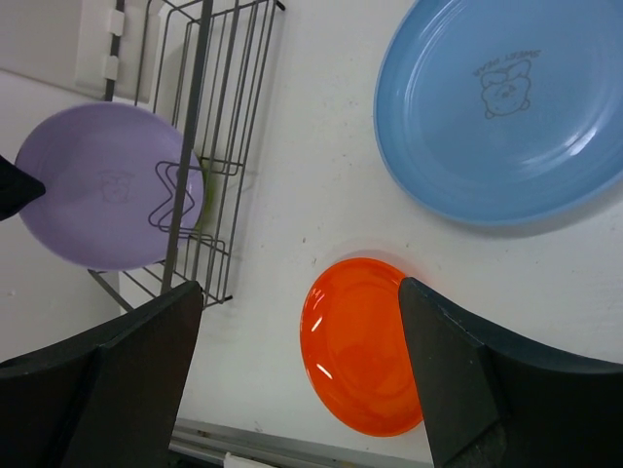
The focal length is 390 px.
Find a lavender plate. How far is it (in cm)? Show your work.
Location: (102, 158)
Edges: (82, 265), (106, 102)
Span in the image = sqrt((106 - 82)**2 + (265 - 102)**2) = 165 px
Real span ~ 18.0 cm
Distance = focal length * real span / span in the image = 390 * 18.0 / 165 = 42.5 cm
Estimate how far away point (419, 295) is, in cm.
12.2
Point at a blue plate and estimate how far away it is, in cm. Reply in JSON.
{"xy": [498, 109], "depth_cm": 27.4}
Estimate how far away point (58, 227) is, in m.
0.413
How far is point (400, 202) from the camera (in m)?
0.331
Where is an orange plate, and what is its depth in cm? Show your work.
Location: (353, 346)
Edges: (346, 260), (368, 434)
Span in the image = sqrt((368 - 346)**2 + (434 - 260)**2) = 175 px
Real span ~ 15.1 cm
Distance = focal length * real span / span in the image = 390 * 15.1 / 175 = 33.7 cm
